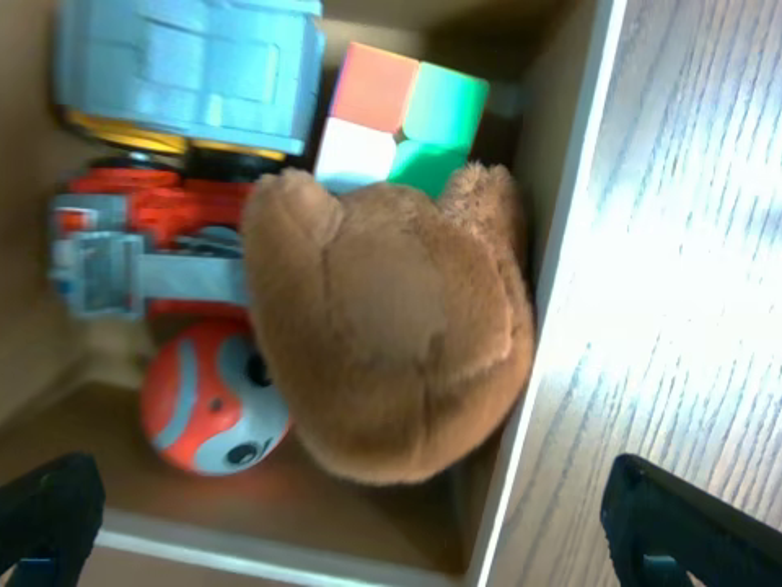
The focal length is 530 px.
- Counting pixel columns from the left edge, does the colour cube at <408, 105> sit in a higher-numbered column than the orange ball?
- yes
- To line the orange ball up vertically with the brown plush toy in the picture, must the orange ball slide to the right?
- yes
